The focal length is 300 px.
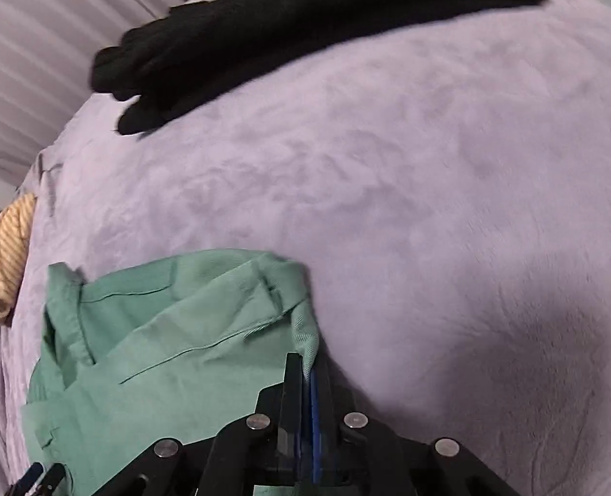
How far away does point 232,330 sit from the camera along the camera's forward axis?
0.118m

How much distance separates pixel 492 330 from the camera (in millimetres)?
83

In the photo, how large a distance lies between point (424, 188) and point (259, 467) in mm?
115

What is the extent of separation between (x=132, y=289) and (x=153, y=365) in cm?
5.3

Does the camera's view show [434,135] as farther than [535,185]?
Yes

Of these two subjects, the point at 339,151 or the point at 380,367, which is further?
the point at 339,151

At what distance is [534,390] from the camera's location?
69 mm

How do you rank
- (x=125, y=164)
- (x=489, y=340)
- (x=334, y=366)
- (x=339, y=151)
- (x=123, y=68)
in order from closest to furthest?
(x=489, y=340), (x=334, y=366), (x=339, y=151), (x=123, y=68), (x=125, y=164)

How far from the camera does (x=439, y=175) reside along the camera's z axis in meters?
0.113

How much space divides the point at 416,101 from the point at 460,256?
3.29 inches

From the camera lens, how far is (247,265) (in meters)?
0.121

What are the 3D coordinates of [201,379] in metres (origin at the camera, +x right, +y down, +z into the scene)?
(-0.048, 0.060, 0.122)

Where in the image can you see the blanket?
[566, 345]

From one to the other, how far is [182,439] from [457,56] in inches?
9.98

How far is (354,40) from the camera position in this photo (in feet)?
0.592

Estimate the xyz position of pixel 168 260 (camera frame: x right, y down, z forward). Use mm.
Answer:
(-77, 5, 155)

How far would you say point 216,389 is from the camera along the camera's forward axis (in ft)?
0.385

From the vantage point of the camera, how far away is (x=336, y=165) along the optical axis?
0.456ft
